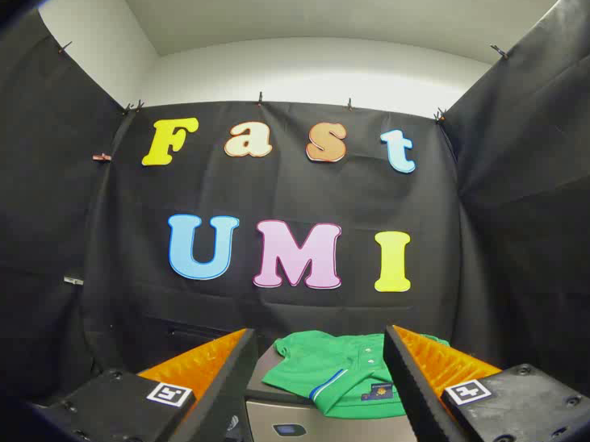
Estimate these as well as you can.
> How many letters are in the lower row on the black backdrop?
There are three letters in the lower row.
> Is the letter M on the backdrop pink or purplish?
Yes, it's a pinkish purple.
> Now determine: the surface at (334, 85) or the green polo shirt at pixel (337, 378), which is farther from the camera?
The surface at (334, 85).
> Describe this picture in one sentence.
A gripper with two black and orange fingers reaches toward a green shirt lying on a light surface, in front of a black cloth backdrop with colorful letters spelling "Fast UMI".
